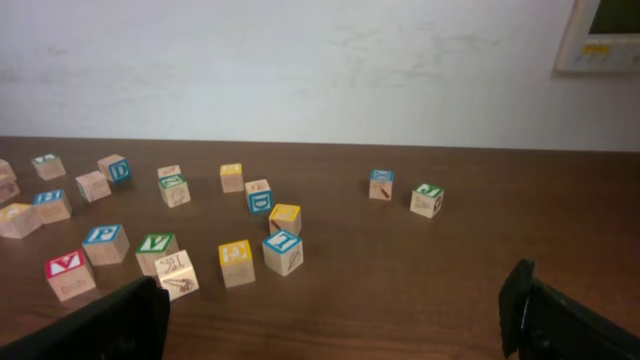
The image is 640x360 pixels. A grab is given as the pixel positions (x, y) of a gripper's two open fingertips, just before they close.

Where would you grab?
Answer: [[355, 185], [407, 195]]

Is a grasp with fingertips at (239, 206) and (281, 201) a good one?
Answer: Yes

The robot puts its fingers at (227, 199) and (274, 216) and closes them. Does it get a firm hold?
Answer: No

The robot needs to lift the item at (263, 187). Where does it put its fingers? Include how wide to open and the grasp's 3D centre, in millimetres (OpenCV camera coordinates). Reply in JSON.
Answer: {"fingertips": [[241, 205], [278, 197]], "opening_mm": 52, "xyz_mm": [-78, 31, 444]}

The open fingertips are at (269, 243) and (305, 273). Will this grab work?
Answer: Yes

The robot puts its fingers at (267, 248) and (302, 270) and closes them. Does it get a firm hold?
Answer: Yes

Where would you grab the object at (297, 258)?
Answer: [[258, 254], [312, 261]]

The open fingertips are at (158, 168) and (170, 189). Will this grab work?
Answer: No

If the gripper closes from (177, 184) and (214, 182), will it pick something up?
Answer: No

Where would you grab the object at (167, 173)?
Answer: [[153, 195], [192, 185]]

